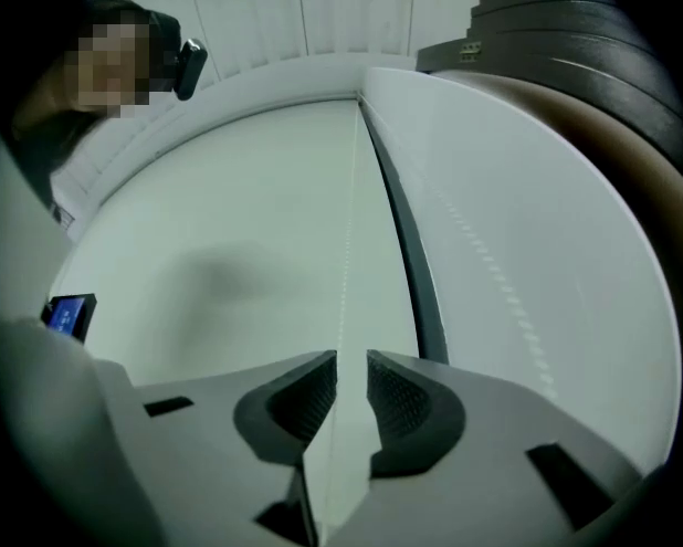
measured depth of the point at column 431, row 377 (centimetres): 6.0
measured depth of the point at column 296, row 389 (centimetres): 6.5
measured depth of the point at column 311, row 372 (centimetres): 7.7
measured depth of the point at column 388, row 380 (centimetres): 7.9
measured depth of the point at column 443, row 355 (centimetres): 21.5
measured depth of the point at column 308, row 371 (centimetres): 7.6
